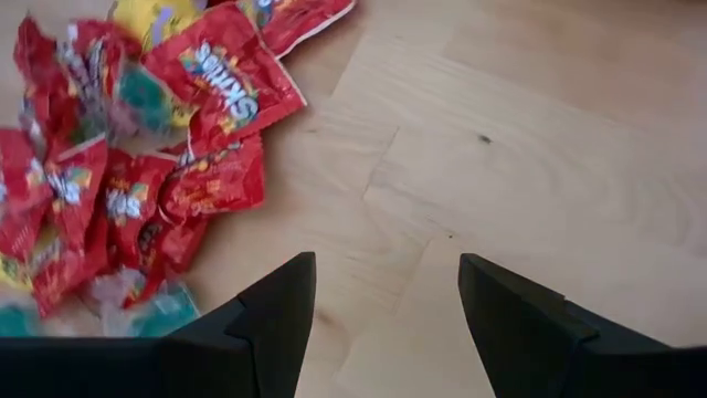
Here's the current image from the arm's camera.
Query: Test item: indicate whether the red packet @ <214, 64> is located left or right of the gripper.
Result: Left.
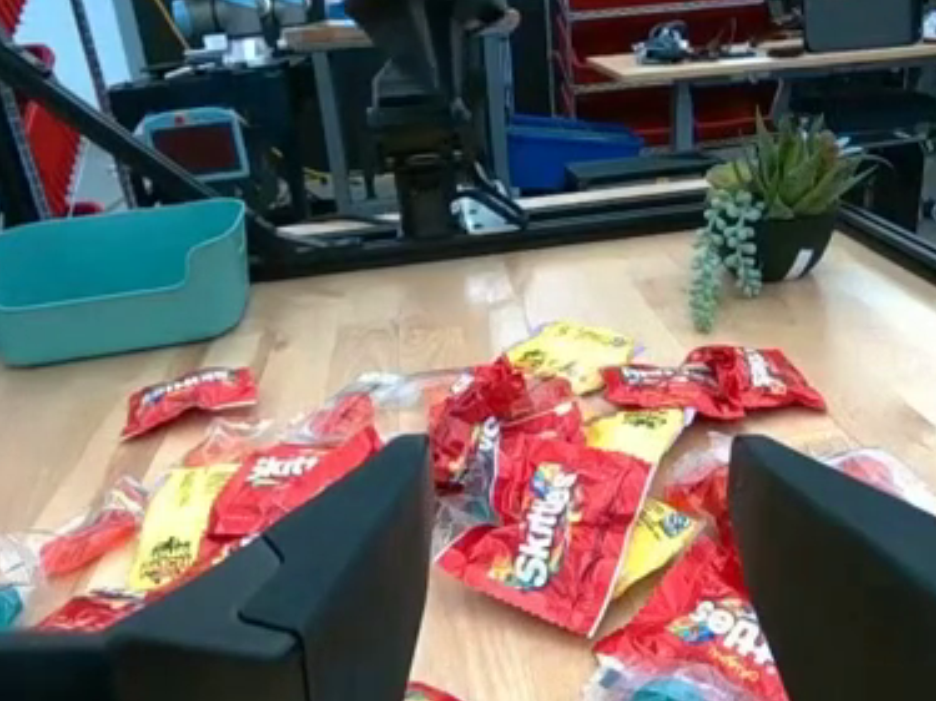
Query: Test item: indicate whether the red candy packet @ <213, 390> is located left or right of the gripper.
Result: Left.
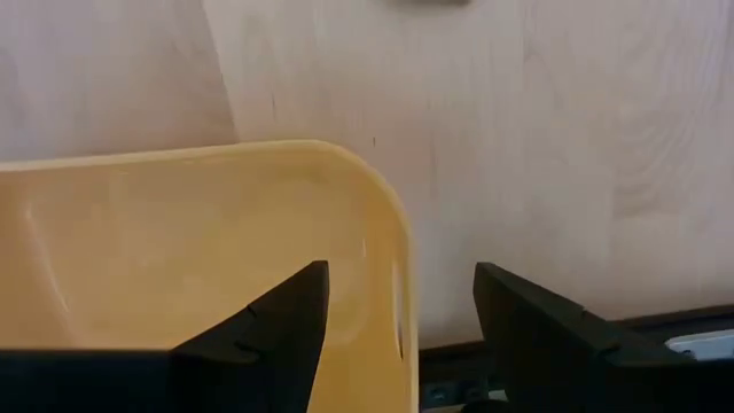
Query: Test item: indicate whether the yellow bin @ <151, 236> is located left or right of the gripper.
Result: Left.
